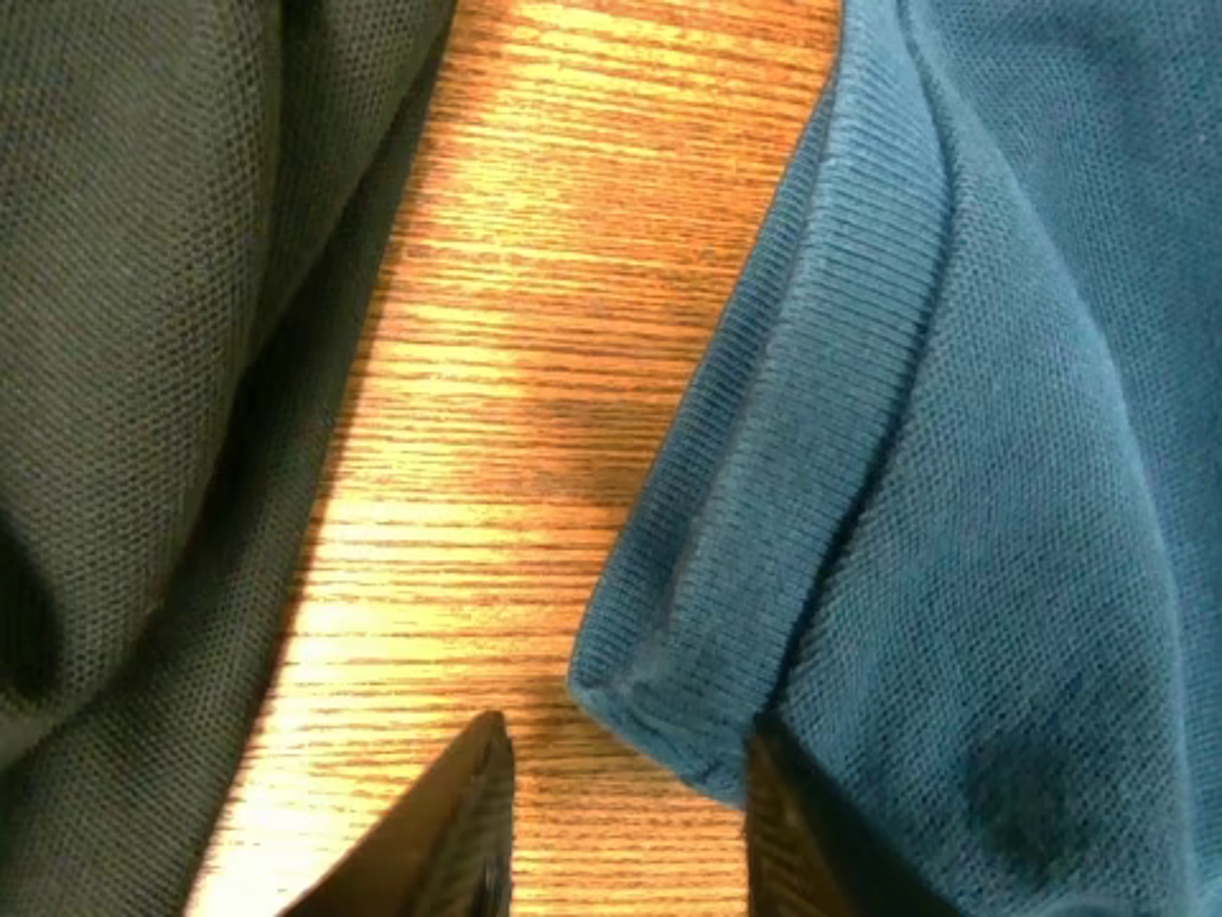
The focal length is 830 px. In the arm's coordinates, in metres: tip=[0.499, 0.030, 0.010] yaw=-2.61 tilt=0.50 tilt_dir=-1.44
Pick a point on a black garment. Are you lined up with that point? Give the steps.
Black garment: pixel (115, 166)
Going straight down, the gripper lands at: (615, 731)
Gap right in the image ~ -0.051 m
Gap up in the image ~ 0.060 m
Image right, in the arm's axes = (cos(yaw), sin(yaw)) = (cos(-2.61), sin(-2.61)) = (-0.862, -0.507)
Image up, in the arm's axes = (-sin(yaw), cos(yaw)) = (0.507, -0.862)
Move = gap right * image right + gap up * image up = -0.051 * (-0.862, -0.507) + 0.060 * (0.507, -0.862) = (0.074, -0.026) m
Target = tip + move = (0.499, 0.030) + (0.074, -0.026) = (0.573, 0.004) m
Distance to move = sqrt(0.074**2 + (-0.026)**2) = 0.078 m
Lined up (within 0.02 m)? 0.078 >= 0.02, so no
